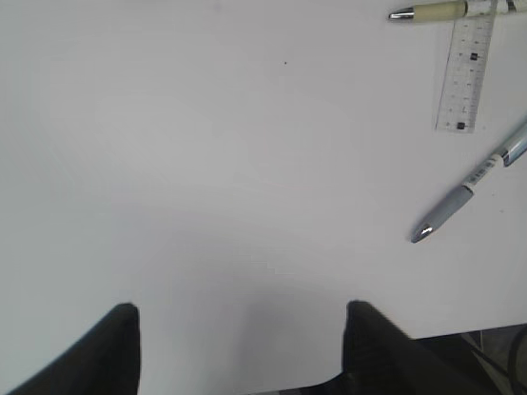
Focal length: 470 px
Question: If this image were a map with north pointing up, which of the grey pen at pixel (517, 145) or the beige pen at pixel (414, 16) would lie further north?
Answer: the beige pen

Question: From the camera's perspective, if the gripper moves sideways to knock the beige pen at pixel (414, 16) aside, is the gripper side farthest from the beige pen at pixel (414, 16) its left or right?
Answer: left

